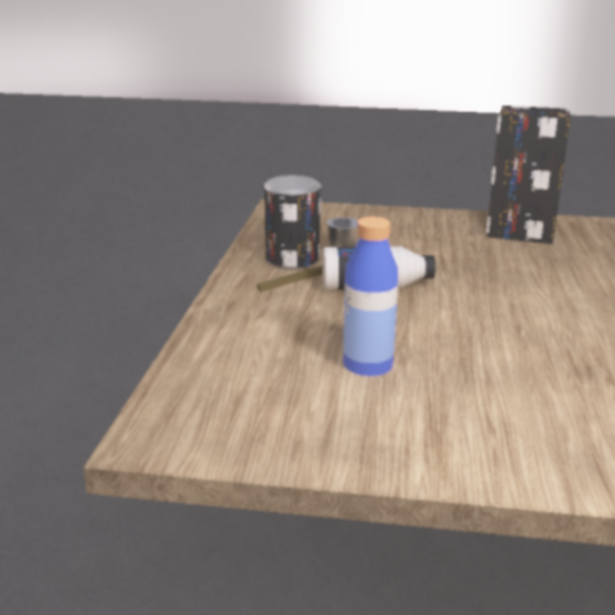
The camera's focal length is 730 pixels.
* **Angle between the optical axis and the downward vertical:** 63 deg
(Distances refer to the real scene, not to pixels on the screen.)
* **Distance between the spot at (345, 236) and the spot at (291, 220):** 3.7 inches
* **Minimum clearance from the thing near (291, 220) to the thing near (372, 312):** 8.6 inches
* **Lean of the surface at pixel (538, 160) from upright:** 0 deg
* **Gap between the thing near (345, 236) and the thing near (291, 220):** 0.6 inches
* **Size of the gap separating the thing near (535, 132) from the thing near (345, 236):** 7.9 inches
